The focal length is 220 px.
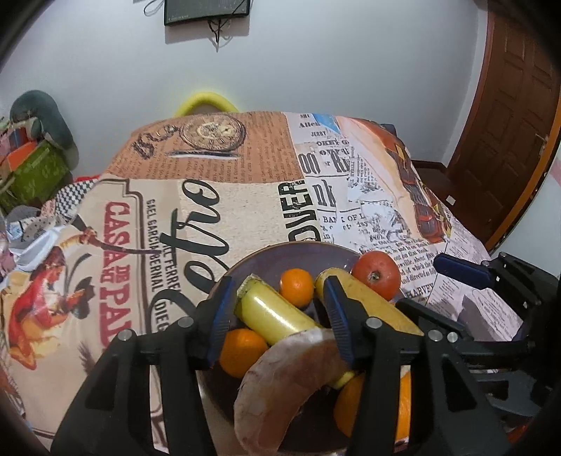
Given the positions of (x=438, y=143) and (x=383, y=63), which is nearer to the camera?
(x=383, y=63)

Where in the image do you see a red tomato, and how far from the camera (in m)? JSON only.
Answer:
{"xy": [376, 274], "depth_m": 0.162}

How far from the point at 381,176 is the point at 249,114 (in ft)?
1.052

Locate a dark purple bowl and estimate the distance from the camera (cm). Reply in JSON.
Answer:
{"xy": [281, 254], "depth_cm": 20.0}

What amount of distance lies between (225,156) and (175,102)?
0.882 m

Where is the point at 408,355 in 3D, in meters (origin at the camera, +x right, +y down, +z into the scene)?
(0.049, 0.050, 0.061)

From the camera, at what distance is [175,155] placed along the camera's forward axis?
309 millimetres

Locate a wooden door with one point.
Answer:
[508, 116]

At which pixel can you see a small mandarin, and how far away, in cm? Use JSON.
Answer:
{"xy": [296, 288], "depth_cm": 16.4}

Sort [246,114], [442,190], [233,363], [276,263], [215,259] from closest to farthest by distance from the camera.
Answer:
[233,363] → [276,263] → [215,259] → [246,114] → [442,190]

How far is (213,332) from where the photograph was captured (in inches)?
3.04

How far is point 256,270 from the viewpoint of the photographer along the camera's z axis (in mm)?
186

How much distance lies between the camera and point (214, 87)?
89.4 centimetres

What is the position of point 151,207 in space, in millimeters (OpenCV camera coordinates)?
(-175, -25, 253)

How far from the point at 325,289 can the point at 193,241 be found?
17.5 centimetres

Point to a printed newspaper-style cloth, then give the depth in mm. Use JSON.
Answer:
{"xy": [210, 210], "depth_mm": 270}

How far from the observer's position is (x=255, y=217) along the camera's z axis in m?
0.272

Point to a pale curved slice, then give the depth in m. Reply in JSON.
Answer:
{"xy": [291, 382], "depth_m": 0.100}

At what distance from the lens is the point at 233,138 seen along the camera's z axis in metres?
0.375

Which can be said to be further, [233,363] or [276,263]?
[276,263]

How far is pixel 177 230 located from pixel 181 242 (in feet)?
0.072

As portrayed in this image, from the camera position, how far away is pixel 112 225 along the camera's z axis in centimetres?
21.5

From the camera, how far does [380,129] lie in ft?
1.482
